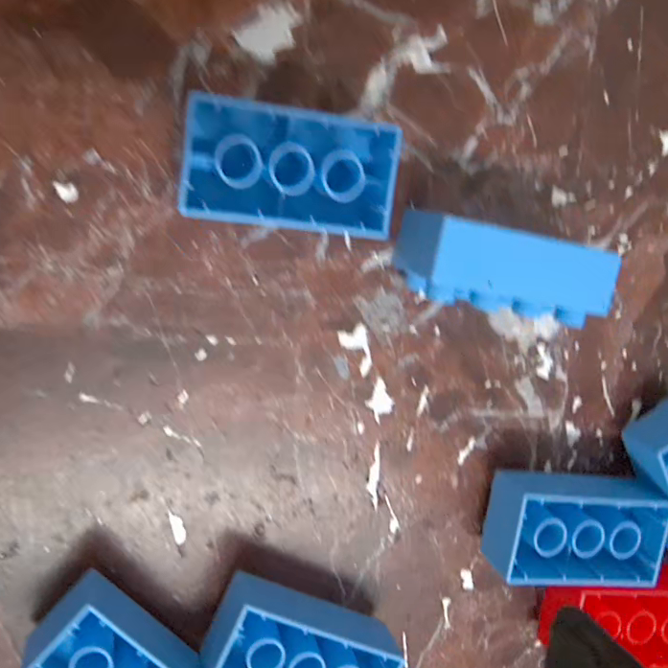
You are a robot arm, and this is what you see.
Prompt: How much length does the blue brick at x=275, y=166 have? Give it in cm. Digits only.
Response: 6.4

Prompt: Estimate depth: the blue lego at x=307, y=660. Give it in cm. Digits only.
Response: 22.6

